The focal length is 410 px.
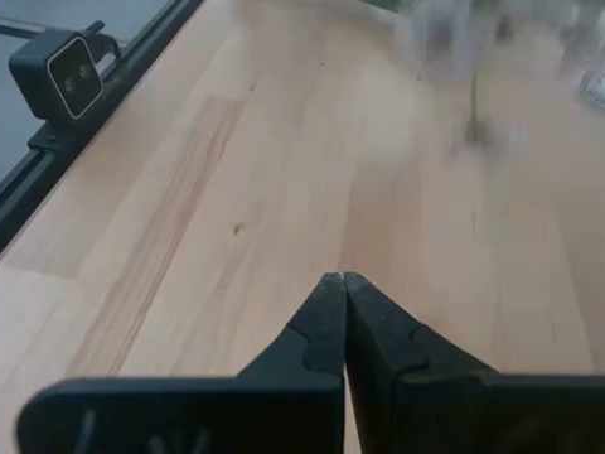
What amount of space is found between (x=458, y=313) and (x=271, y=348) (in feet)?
0.603

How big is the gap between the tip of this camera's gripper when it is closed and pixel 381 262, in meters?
0.135

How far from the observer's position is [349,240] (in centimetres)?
24.7

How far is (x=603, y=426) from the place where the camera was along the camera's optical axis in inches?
1.34

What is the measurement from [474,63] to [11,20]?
2084mm

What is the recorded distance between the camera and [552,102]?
0.352 metres

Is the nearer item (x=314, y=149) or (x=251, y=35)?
(x=314, y=149)

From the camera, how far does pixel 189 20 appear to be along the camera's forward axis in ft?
1.306

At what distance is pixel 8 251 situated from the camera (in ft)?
0.751

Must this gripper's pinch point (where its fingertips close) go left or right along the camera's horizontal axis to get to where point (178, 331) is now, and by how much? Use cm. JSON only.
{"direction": "left", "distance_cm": 7.5}

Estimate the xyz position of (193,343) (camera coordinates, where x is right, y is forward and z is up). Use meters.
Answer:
(-0.054, 0.203, -0.058)

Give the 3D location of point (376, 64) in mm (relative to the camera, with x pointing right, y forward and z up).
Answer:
(67, 369, 148)

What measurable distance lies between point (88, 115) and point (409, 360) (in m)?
0.297

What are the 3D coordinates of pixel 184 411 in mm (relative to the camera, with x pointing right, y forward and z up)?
(-10, 33, -15)

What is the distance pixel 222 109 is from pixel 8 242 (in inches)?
6.67

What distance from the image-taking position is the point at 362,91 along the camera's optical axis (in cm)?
34.2

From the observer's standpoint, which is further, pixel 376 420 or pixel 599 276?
pixel 599 276

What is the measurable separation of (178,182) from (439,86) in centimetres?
23.9

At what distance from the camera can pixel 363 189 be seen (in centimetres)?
27.4

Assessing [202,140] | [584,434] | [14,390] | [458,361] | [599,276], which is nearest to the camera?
[584,434]

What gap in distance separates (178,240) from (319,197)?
0.093 metres

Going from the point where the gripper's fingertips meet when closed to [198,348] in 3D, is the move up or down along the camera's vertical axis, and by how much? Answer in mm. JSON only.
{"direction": "down", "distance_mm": 42}

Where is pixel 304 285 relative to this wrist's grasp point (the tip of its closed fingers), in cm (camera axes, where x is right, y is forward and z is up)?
(-1.0, 11.8, -1.4)

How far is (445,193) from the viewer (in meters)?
0.277

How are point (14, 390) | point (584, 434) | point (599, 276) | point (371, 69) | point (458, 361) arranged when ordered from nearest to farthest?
point (584, 434)
point (458, 361)
point (14, 390)
point (599, 276)
point (371, 69)

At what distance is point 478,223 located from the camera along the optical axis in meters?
0.262
